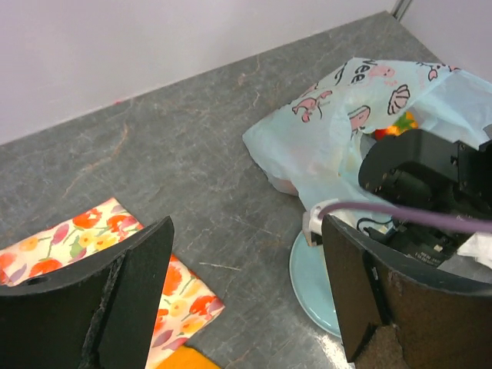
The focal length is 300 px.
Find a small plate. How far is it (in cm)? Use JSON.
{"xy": [310, 280], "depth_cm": 48.5}
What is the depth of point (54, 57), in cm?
48.0
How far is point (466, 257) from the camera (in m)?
0.53
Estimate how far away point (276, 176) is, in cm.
53.3
